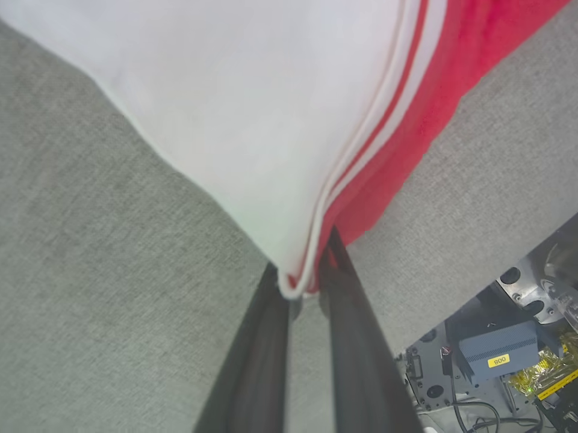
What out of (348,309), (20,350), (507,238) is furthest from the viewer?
(20,350)

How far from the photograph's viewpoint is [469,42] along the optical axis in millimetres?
94

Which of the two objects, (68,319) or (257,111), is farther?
(68,319)

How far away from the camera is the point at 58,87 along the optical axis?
0.110 meters

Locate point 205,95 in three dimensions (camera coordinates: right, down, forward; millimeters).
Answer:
(-28, -41, 103)

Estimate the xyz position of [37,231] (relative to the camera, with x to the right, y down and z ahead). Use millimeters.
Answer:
(-102, 6, 129)

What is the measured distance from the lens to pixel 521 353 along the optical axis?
0.465 m

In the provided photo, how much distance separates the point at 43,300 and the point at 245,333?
125 mm

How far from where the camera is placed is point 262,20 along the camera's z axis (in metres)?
0.093

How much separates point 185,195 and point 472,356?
0.549 m

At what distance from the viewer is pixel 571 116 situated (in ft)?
0.357

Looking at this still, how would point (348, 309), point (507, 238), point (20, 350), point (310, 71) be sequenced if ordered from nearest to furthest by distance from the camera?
1. point (348, 309)
2. point (310, 71)
3. point (507, 238)
4. point (20, 350)

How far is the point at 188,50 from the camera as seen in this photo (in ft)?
0.323

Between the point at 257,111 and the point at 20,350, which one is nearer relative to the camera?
the point at 257,111

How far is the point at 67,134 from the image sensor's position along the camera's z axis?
115 mm

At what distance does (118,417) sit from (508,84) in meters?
0.247

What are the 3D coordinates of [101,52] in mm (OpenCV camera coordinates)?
(-61, -54, 100)

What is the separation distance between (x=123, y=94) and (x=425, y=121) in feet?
0.352

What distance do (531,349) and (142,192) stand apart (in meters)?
0.637

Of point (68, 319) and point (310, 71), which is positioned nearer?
point (310, 71)

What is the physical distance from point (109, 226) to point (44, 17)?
7.5 cm

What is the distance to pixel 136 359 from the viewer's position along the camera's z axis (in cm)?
15.1

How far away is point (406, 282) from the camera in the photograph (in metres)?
0.141
